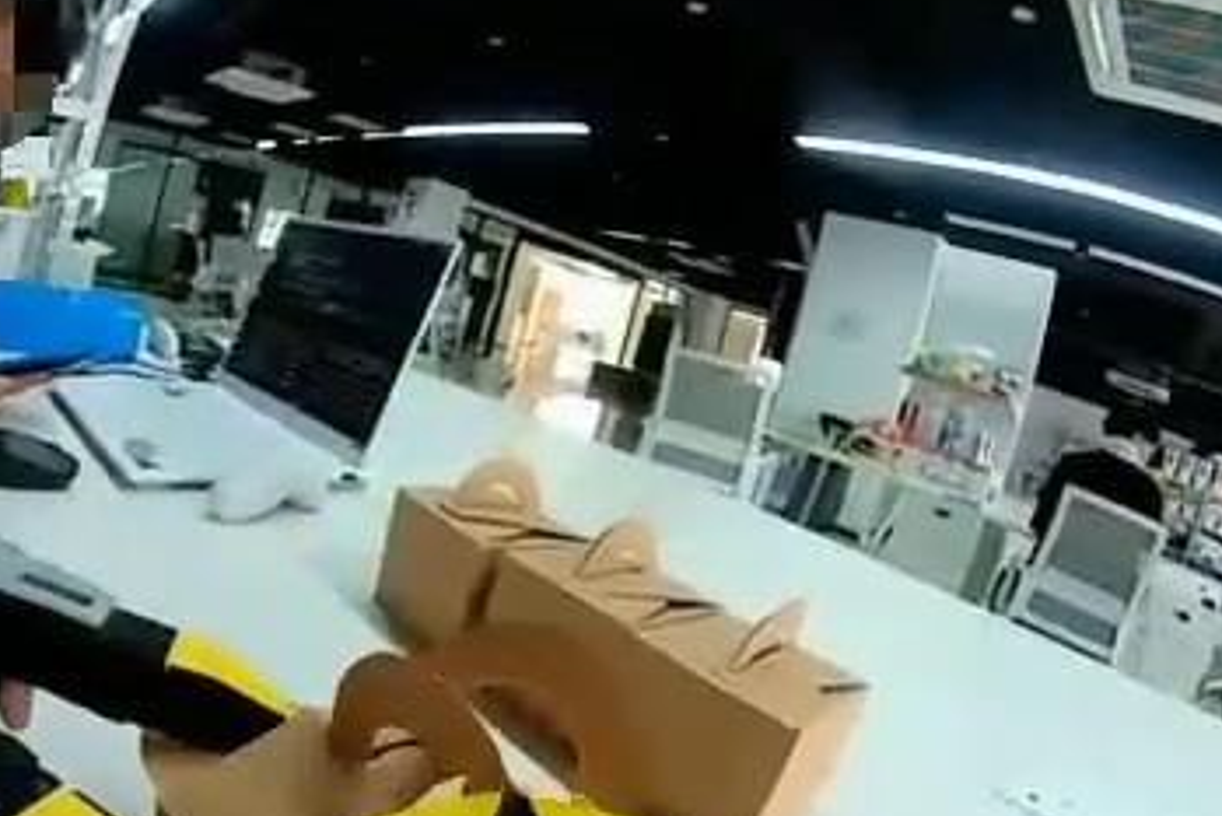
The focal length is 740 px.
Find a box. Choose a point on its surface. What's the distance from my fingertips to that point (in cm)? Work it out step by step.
Where the fingertips would meet: pixel (575, 754), depth ≈ 12.8 cm
Box: pixel (449, 534), depth ≈ 43.0 cm
Ahead = object depth − fingertip depth = 43.0 − 12.8 = 30.2 cm
Right of the fingertips ≈ -4.9 cm
Down from the fingertips ≈ -0.8 cm
Distance = √(ahead² + right² + down²) = √(30.2² + (-4.9)² + (-0.8)²) = 30.6 cm
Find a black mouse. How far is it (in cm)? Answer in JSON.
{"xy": [15, 457], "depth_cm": 46.6}
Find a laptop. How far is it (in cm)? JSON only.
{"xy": [302, 386], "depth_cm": 80.2}
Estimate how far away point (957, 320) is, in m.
3.57
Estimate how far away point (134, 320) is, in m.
1.01
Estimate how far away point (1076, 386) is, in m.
4.48
